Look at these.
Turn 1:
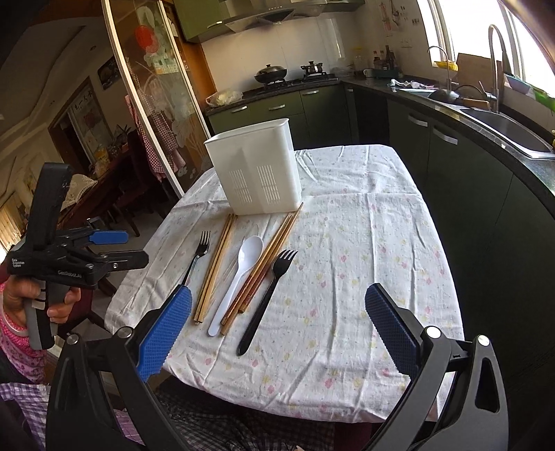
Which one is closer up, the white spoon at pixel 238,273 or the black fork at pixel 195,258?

the white spoon

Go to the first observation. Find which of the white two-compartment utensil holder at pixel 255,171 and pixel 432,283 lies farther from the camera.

the white two-compartment utensil holder at pixel 255,171

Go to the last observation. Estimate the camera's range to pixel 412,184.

36.1 cm

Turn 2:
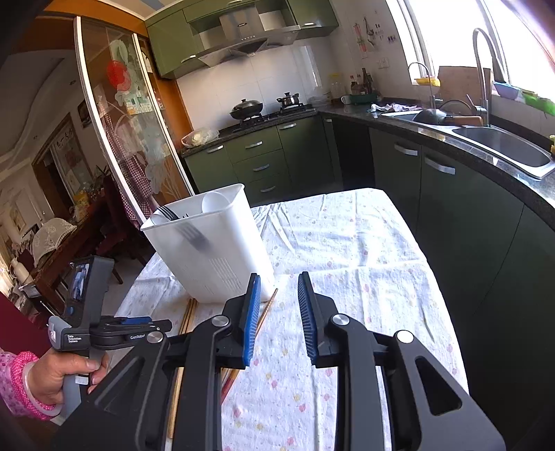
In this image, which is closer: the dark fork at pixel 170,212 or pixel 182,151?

the dark fork at pixel 170,212

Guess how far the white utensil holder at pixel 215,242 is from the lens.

23.5 cm

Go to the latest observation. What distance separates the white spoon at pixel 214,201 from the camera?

26.5 cm

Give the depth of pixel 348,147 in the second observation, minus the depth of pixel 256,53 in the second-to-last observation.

-45.8 cm

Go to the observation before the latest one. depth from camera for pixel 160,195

226.8 cm

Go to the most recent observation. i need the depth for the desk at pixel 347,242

35.0 cm

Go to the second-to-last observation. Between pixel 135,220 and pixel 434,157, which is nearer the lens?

pixel 434,157

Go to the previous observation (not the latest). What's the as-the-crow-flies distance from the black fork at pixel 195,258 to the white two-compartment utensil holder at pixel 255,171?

18.5 cm

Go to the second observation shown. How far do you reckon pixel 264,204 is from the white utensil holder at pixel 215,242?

186.4 cm

